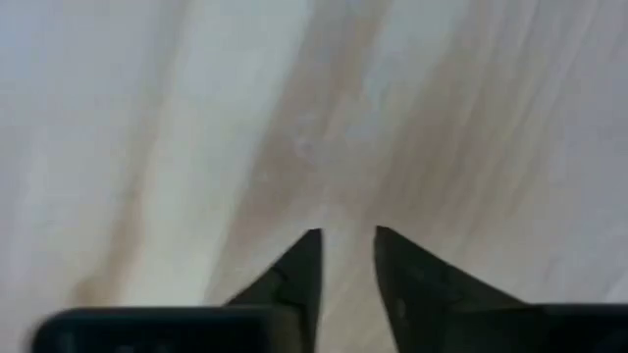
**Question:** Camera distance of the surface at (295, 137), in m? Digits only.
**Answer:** 0.125

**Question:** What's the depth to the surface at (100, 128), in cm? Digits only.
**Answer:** 13.4

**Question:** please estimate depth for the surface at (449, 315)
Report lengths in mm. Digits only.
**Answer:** 56

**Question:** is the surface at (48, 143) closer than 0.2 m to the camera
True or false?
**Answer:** True.

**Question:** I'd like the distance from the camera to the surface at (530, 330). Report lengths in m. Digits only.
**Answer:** 0.038

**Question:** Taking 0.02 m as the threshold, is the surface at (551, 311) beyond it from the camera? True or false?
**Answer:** True.

